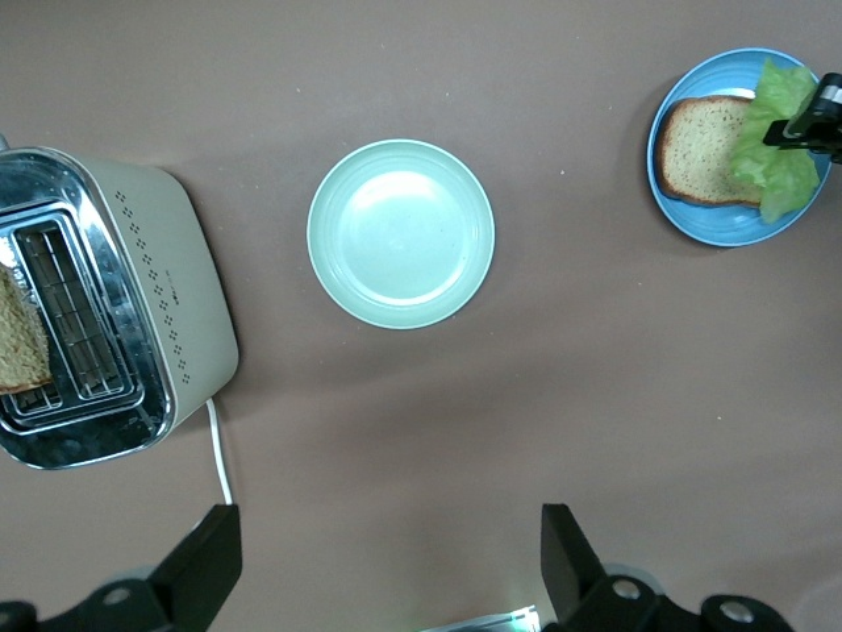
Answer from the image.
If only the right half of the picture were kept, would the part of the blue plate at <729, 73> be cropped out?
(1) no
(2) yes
1
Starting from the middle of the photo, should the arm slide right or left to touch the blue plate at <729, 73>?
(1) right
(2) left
1
